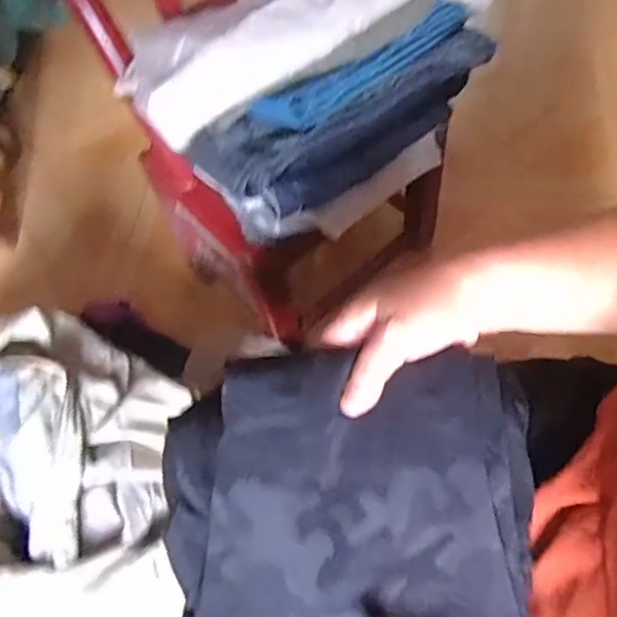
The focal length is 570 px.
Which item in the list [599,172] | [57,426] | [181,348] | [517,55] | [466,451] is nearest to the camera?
[466,451]

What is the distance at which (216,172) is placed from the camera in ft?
1.975

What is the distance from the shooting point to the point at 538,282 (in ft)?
1.187

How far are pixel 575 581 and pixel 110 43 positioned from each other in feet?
2.258

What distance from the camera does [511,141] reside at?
3.751ft

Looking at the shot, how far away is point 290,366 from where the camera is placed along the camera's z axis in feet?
1.245

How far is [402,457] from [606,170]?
982 mm

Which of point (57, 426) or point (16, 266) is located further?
point (16, 266)

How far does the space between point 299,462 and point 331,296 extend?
66.6 centimetres

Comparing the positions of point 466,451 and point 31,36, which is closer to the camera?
point 466,451

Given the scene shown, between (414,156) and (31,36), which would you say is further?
(31,36)

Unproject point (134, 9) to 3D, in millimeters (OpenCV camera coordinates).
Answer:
(-399, -686, 1295)

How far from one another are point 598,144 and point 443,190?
37.0 centimetres

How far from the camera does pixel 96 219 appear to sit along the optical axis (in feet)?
3.843

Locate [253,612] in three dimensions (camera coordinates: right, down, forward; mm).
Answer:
(-37, 205, 390)

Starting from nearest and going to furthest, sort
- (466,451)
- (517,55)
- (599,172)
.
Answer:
(466,451) → (599,172) → (517,55)

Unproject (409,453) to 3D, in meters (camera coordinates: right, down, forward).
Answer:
(0.066, 0.094, 0.368)

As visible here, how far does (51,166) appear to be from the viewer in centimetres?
118.2

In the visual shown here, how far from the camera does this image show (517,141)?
1.141m

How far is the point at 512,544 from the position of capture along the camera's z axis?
36.3cm

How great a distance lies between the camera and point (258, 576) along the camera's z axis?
1.264 feet

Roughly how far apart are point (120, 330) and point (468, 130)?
77.7 cm

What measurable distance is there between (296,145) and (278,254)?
0.637 ft
